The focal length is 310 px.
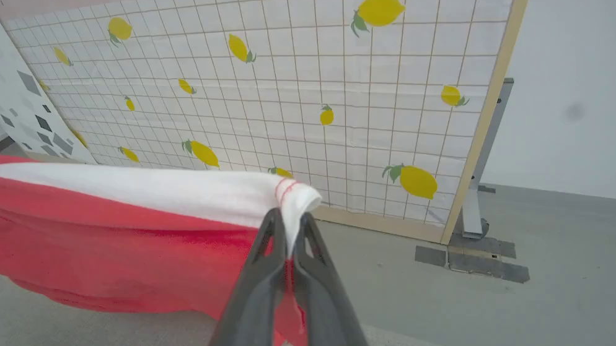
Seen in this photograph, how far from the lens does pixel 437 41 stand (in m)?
0.52

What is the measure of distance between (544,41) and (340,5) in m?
0.41

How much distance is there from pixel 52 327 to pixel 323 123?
0.58 meters

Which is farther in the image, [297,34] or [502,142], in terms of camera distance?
[502,142]

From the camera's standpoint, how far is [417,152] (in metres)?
0.66

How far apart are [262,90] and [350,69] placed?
20.0 centimetres

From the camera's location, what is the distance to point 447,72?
546mm

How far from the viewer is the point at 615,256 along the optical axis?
2.425 ft

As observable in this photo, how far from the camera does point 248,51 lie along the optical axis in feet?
2.07

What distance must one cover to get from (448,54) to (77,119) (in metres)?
1.10

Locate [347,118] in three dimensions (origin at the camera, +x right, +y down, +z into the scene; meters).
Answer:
(0.084, -0.114, 0.661)

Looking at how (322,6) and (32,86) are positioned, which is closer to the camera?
(322,6)

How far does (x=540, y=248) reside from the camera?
0.77 m

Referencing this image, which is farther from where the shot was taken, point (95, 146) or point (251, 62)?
point (95, 146)

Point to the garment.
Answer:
(98,246)

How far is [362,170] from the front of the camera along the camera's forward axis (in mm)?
738

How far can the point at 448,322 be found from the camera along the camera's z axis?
642mm

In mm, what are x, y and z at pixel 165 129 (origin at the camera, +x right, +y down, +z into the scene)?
(-413, -129, 864)
